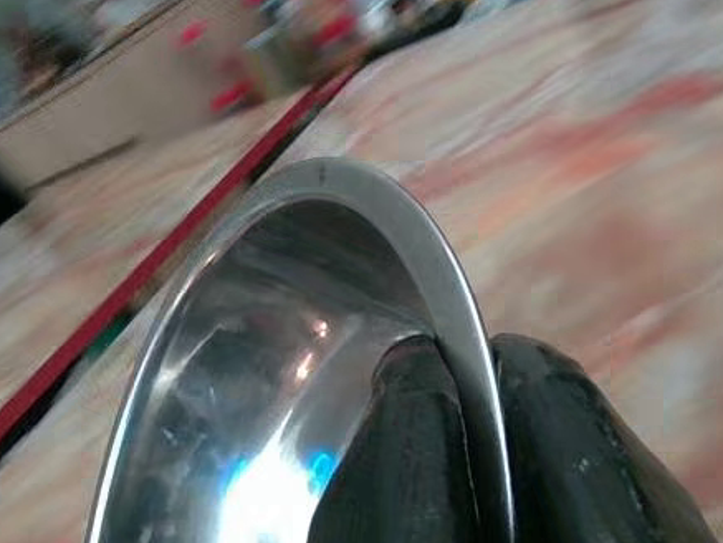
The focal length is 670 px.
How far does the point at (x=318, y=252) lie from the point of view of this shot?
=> Roughly 15.6 cm from the viewpoint.
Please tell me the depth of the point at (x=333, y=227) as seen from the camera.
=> The point at (x=333, y=227) sits about 14.0 cm away.
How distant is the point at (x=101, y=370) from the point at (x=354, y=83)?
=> Somewhere around 52.3 cm.
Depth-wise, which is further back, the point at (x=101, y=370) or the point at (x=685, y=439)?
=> The point at (x=101, y=370) is the more distant one.
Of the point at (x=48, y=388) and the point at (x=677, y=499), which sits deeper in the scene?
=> The point at (x=48, y=388), it's more distant.
